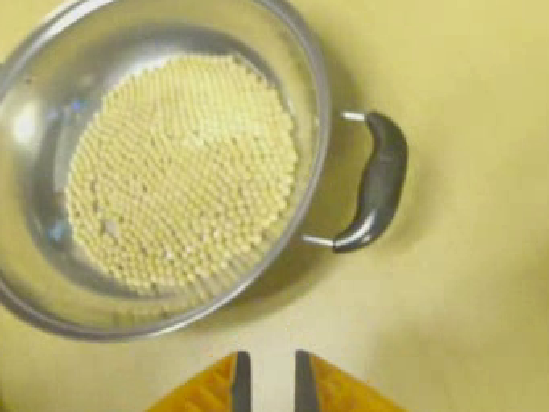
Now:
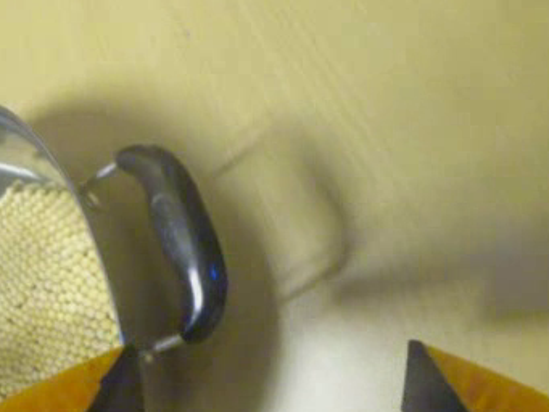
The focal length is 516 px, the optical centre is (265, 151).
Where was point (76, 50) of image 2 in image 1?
out of view
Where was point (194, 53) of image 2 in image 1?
out of view
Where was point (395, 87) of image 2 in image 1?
out of view
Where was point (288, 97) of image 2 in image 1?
out of view
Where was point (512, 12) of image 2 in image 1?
out of view
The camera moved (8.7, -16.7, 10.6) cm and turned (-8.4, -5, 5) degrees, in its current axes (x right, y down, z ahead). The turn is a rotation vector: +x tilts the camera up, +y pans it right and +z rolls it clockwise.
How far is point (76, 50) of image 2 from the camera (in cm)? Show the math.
In image 1: out of view, so can't triangulate
Depth ≈ 30.6 cm
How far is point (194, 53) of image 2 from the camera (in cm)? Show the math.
In image 1: out of view, so can't triangulate
Depth ≈ 26.3 cm
